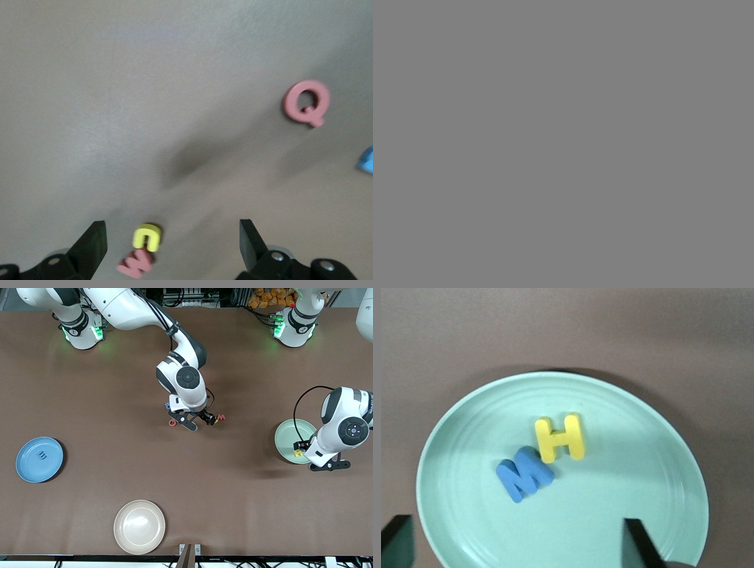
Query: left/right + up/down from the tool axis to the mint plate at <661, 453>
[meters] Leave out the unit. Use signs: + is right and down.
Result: (0.089, -0.020)
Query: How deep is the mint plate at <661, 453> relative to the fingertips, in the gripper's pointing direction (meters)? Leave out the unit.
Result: 0.077
